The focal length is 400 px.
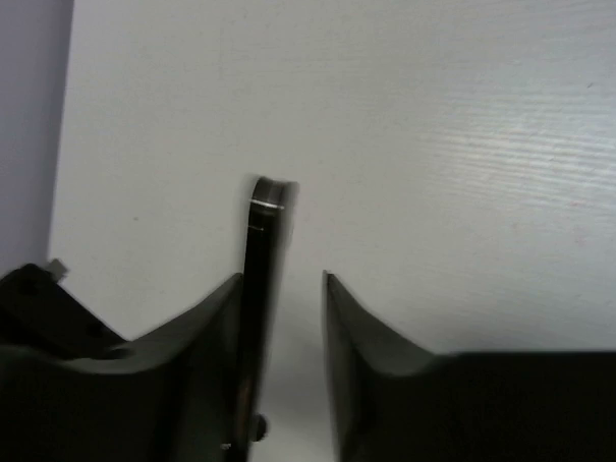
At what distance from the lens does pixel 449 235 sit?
10.69 inches

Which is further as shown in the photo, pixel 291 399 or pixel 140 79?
pixel 140 79

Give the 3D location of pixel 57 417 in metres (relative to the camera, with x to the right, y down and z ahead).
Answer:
(-0.026, 0.020, 0.040)

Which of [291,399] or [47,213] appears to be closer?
[291,399]

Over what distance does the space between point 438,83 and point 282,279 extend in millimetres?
200

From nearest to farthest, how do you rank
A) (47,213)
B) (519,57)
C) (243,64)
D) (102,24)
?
(519,57)
(243,64)
(102,24)
(47,213)

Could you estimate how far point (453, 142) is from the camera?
10.71 inches

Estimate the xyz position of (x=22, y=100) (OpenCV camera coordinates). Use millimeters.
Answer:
(-453, -208, 624)

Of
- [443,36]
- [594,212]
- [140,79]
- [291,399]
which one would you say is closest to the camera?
[594,212]

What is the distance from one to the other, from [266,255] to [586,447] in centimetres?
7.1

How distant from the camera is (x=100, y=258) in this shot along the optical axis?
0.551 meters

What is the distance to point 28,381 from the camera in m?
0.036

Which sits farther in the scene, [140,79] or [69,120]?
[69,120]

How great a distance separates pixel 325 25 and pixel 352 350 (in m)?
0.323

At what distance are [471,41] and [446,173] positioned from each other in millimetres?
89

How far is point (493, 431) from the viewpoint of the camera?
0.099 feet

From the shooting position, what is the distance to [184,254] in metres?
0.439

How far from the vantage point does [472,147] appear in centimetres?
26.4

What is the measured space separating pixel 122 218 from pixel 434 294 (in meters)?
0.413

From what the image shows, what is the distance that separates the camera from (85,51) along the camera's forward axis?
0.592 meters

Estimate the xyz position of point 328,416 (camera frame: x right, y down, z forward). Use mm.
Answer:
(17, 152, 323)

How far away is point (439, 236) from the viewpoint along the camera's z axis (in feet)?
0.903

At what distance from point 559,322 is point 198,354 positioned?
0.752 feet
